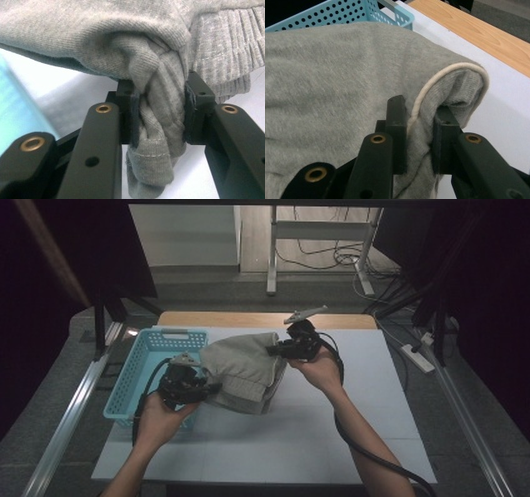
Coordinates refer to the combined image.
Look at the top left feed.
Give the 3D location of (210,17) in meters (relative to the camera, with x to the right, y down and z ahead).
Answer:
(0.051, -0.054, 0.113)

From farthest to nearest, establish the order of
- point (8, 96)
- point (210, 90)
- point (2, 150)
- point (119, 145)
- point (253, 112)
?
point (253, 112) > point (8, 96) > point (2, 150) > point (210, 90) > point (119, 145)

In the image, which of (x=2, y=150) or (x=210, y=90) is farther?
(x=2, y=150)

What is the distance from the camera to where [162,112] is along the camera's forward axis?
0.093 meters

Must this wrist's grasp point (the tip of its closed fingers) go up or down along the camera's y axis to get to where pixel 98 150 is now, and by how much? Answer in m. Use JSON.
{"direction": "down", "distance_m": 0.021}

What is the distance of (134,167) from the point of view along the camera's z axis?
95mm

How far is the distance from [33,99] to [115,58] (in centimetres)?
19.7

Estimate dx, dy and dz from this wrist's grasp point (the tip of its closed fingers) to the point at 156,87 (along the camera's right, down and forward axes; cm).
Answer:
(0.0, -0.2, -1.6)

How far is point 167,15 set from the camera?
90 millimetres

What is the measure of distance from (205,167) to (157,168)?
0.168 meters

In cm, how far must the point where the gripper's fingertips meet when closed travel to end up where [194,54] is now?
4.0

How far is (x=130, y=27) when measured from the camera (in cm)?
8.6

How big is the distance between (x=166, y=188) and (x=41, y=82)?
218 millimetres

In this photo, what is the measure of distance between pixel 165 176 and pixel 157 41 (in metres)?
0.069

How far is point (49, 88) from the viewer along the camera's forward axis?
25.7 centimetres

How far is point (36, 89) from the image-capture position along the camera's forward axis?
0.254 meters

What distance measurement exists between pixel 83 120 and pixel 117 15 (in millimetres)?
177

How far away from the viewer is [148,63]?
8.6 centimetres

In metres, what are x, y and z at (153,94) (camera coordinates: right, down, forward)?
(0.011, -0.003, 0.093)

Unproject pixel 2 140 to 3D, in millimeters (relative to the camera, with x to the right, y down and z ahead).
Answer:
(-153, 48, 221)

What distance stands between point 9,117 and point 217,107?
0.804ft

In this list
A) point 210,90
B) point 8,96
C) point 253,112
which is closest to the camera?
point 210,90

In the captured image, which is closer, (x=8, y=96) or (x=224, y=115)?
(x=224, y=115)

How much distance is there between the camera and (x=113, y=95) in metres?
0.095

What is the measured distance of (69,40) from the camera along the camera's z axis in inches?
3.55

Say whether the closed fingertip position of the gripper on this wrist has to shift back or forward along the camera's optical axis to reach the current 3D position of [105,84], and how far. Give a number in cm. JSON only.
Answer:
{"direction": "forward", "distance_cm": 16.0}
